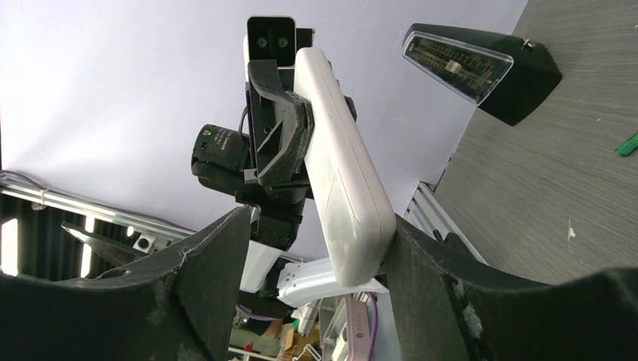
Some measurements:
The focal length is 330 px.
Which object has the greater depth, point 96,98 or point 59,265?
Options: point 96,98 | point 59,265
point 59,265
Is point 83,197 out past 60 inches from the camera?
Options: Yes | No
No
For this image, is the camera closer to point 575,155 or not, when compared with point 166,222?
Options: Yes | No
Yes
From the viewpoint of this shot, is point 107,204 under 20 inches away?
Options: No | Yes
No
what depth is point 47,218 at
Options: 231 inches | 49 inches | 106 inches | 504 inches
106 inches
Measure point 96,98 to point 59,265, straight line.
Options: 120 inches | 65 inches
120 inches
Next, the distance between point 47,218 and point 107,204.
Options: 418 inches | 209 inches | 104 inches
104 inches
